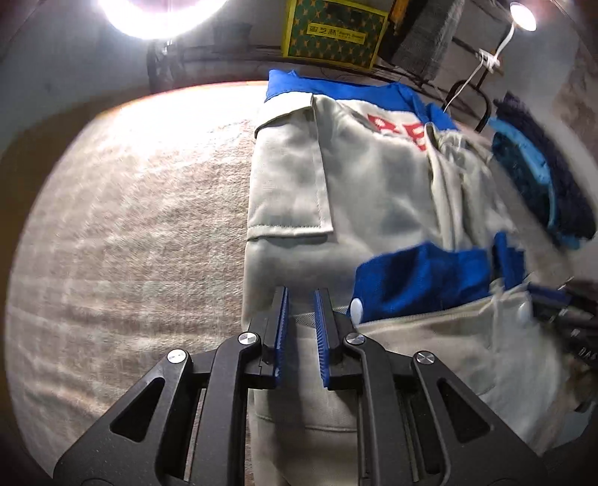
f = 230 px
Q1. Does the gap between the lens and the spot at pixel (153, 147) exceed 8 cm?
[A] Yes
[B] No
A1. [A]

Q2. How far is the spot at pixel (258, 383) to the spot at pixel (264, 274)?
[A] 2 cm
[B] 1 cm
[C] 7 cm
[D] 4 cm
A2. [C]

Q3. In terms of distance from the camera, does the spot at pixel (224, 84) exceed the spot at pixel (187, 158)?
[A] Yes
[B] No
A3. [A]

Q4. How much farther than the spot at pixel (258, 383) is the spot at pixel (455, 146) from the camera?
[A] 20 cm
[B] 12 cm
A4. [B]

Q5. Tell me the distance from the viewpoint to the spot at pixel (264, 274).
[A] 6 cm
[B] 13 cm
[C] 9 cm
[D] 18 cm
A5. [B]

